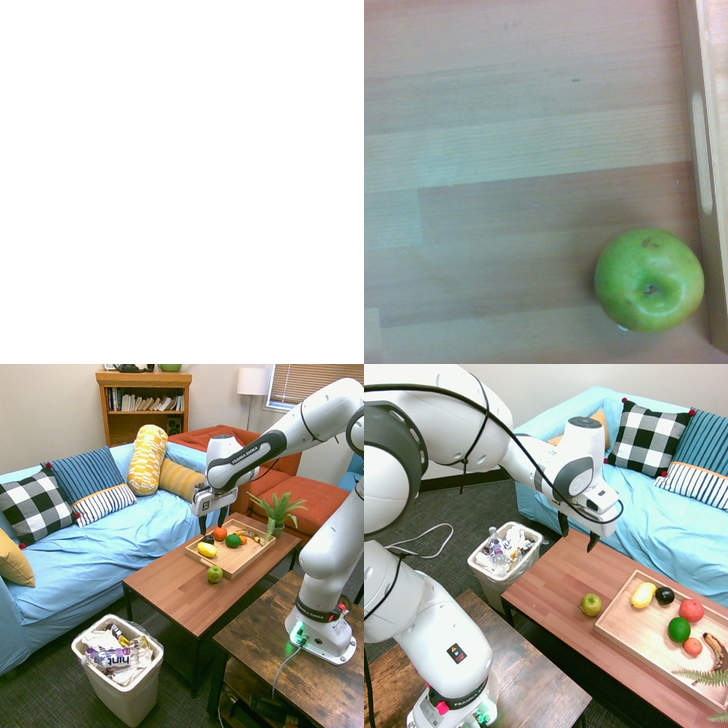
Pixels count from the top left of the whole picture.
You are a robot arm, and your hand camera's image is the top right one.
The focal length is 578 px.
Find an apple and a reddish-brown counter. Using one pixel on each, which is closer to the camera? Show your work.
Apple: at (648, 280), depth: about 37.2 cm
Reddish-brown counter: at (465, 178), depth: about 43.9 cm
Depths: 37.2 < 43.9
Closer to the camera: apple
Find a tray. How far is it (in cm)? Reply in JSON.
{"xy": [703, 178], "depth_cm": 42.0}
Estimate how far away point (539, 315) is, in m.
0.435
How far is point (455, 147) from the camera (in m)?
0.440
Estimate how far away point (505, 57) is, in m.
0.442
